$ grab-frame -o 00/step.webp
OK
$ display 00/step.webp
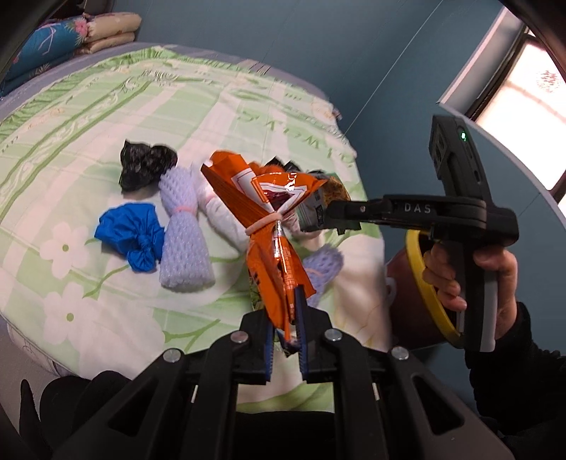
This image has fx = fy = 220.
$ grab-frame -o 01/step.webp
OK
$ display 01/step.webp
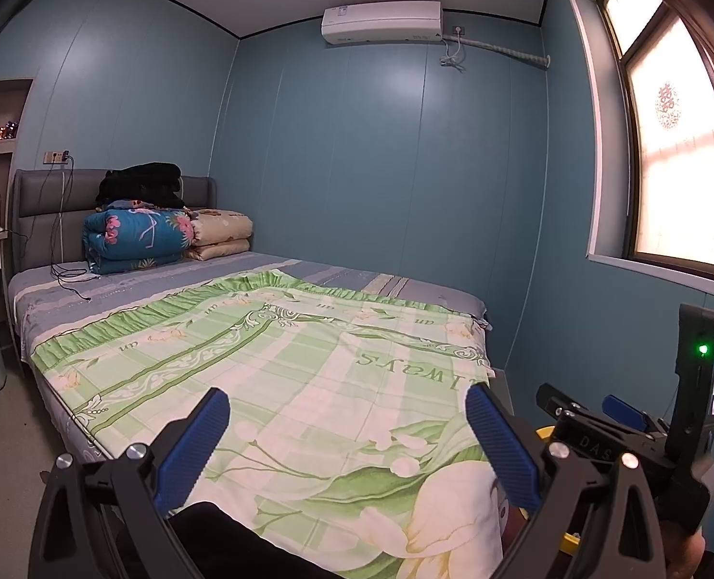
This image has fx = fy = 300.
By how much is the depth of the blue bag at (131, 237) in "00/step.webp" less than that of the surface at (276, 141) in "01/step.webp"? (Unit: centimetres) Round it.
196 centimeters.
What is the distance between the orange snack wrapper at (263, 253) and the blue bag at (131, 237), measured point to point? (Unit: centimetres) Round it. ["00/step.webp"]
14 centimeters.
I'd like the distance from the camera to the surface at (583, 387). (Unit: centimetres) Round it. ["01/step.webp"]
70 centimeters.
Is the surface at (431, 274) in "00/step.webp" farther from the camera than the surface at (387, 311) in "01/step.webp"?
Nope.
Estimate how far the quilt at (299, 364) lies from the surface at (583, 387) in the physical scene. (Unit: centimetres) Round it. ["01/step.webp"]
87 centimeters.
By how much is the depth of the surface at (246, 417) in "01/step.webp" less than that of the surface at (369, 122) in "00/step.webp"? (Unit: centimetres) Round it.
85 centimeters.
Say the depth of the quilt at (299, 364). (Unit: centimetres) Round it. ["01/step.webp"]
68 centimeters.
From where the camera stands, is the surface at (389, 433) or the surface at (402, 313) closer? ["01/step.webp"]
The surface at (389, 433).
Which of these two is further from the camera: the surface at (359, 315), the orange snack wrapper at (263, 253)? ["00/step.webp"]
The surface at (359, 315).
